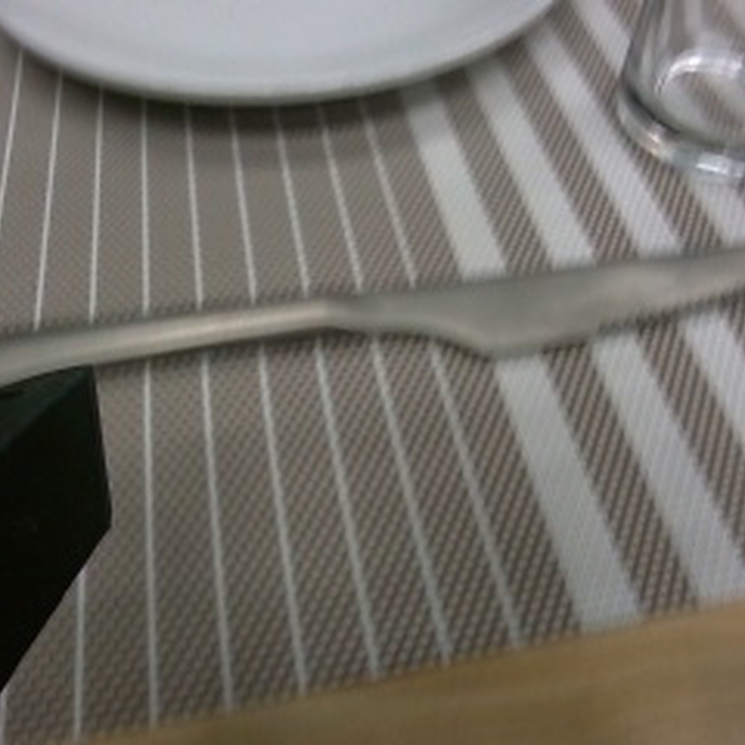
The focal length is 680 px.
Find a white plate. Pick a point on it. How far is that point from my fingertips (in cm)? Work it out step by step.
Where the fingertips would meet: at (430, 417), depth ≈ 11.4 cm
White plate: at (190, 51), depth ≈ 20.5 cm
Forward = object depth - fingertip depth = 20.5 - 11.4 = 9.1 cm
Right of the fingertips ≈ -6.5 cm
Down from the fingertips ≈ -10.6 cm
Straight-line distance = sqrt(forward^2 + right^2 + down^2) = sqrt(9.1^2 + (-6.5)^2 + (-10.6)^2) = 15.4 cm
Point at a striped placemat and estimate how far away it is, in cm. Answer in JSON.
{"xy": [408, 504], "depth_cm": 13.3}
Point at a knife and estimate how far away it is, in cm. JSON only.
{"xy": [507, 318], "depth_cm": 15.2}
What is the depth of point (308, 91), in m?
0.178
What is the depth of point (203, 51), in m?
0.206
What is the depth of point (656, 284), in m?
0.156
